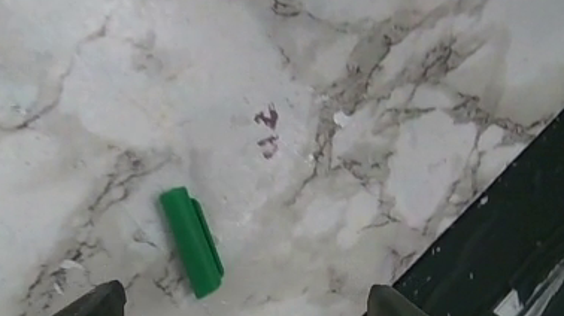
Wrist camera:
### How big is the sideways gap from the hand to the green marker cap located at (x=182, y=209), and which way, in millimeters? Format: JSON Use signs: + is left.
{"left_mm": 27}

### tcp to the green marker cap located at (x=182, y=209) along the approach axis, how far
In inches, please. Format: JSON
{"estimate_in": 2.5}

